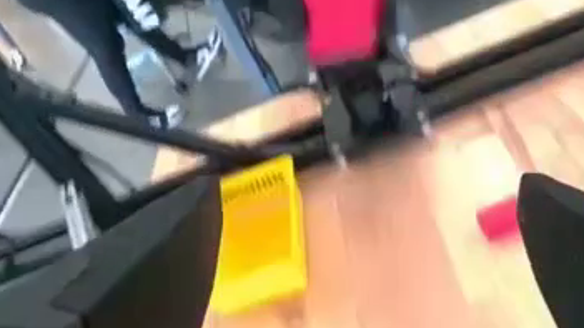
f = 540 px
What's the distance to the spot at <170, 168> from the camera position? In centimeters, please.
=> It's roughly 76.7 cm from the lens.
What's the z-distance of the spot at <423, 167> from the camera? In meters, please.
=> Around 0.576 m.
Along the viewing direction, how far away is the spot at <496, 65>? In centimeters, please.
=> Somewhere near 62.3 cm.
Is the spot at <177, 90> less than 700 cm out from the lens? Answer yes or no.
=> yes
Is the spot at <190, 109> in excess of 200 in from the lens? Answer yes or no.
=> no
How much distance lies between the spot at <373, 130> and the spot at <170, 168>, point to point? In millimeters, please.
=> My estimate is 300 mm.
